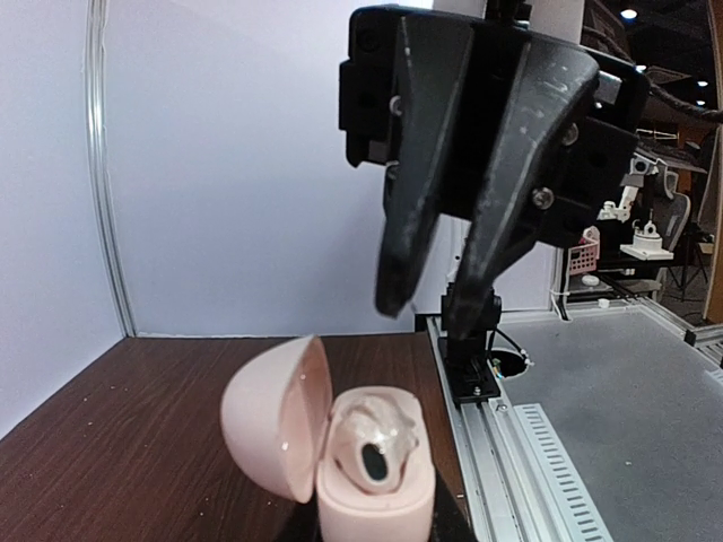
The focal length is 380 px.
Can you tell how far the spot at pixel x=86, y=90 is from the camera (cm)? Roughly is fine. Approx. 63 cm.
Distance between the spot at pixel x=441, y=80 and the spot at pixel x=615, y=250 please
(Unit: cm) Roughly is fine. Approx. 134 cm.
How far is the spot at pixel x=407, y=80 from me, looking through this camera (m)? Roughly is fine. Approx. 0.08 m.
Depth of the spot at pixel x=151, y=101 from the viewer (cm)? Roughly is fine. Approx. 68 cm.
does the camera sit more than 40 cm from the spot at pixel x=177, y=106 Yes.
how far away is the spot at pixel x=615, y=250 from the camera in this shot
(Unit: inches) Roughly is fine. Approx. 44 in.
